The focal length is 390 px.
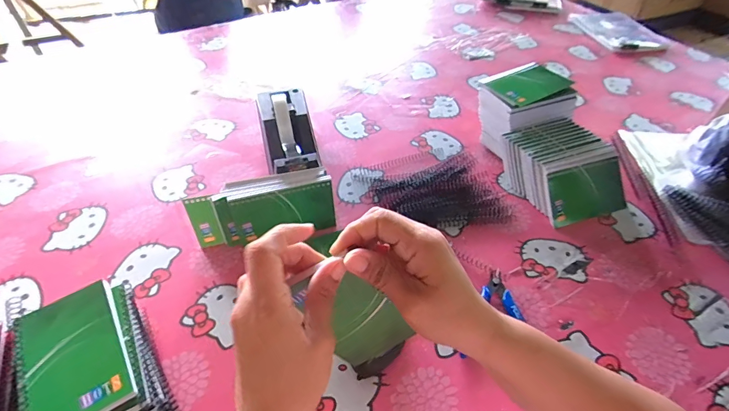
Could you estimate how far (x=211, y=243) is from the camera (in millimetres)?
523

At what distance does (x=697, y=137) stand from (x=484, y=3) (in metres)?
0.773

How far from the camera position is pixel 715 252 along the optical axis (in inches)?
20.70

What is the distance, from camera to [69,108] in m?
0.770

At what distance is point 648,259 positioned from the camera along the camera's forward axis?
522 mm

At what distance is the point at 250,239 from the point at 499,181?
15.52 inches

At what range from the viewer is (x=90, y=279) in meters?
0.485

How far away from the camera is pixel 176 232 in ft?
1.773

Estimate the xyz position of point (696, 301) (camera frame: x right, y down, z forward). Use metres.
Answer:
(0.403, 0.117, 0.473)

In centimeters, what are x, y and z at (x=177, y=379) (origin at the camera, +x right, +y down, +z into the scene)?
(-19.5, 18.2, 40.7)

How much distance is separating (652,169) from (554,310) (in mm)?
353

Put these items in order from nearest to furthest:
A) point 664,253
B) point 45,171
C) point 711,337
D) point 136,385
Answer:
point 136,385 → point 711,337 → point 664,253 → point 45,171

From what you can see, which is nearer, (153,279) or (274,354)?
(274,354)

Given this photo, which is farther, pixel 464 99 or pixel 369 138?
pixel 464 99

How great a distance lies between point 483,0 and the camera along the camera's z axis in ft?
3.818

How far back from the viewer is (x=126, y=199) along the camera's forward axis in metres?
0.585

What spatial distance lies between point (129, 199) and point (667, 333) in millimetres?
732

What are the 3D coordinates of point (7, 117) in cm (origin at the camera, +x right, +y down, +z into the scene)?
(-67.5, -16.6, 73.6)

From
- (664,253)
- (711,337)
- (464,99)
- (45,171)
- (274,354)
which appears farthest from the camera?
(464,99)

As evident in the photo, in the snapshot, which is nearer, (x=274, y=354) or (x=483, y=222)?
(x=274, y=354)

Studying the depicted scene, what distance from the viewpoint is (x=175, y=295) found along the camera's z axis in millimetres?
472

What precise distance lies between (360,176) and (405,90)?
293 millimetres

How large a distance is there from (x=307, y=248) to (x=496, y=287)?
301 millimetres
